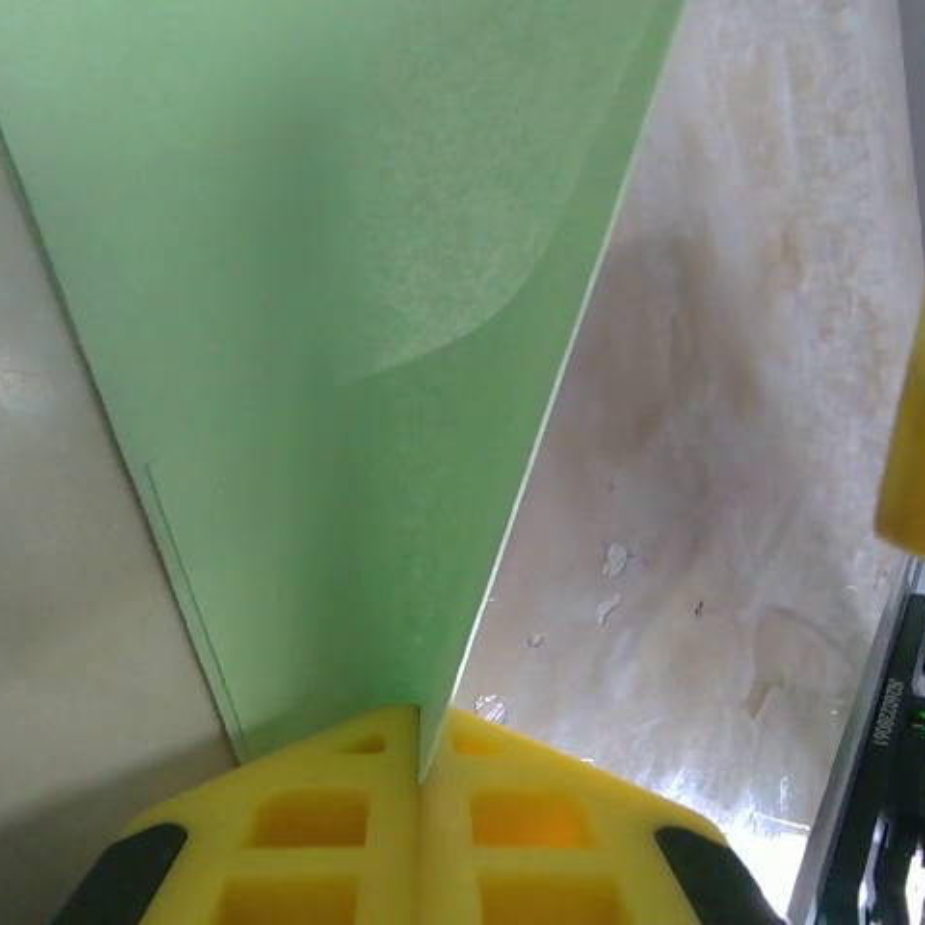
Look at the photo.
**Question:** Up or down, and how much, to bring the fingers in line with the paper plane @ (369,290) in the wrist camera picture?
[1] up by 49 millimetres
[2] down by 49 millimetres
**Answer:** 1

**Question:** Could you tell me how far to the left or right the paper plane @ (369,290) is from the fingers (millimeters)? Roughly is fine.
**Answer:** left by 7 millimetres

**Question:** From the fingertips, how far forward (along the gripper axis) is the paper plane @ (369,290)?
[1] 30 millimetres
[2] 54 millimetres
**Answer:** 1

